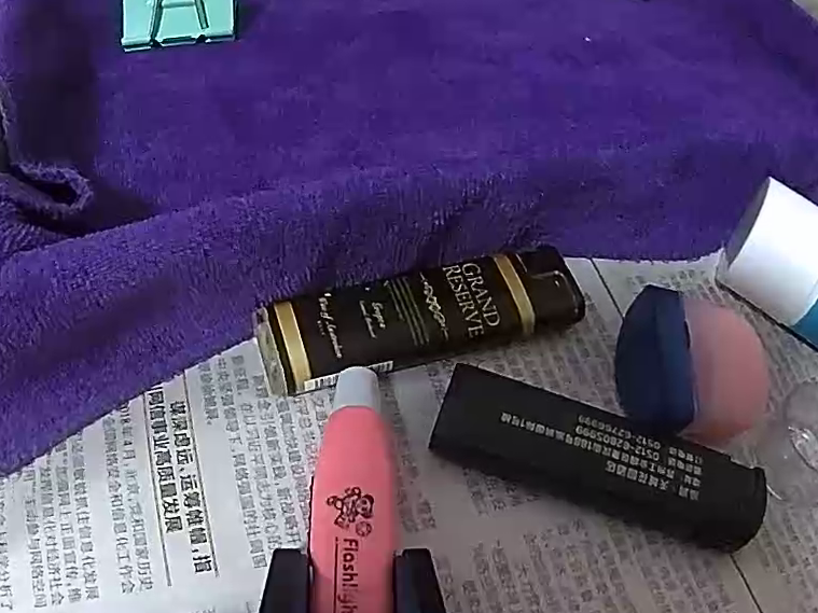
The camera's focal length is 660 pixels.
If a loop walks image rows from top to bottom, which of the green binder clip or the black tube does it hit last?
the black tube
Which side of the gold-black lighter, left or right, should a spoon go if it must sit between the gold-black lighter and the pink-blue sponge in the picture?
right
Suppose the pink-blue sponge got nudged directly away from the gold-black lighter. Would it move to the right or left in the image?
right
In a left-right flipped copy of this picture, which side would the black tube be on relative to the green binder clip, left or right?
left
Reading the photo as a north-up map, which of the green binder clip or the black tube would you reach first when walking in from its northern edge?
the green binder clip
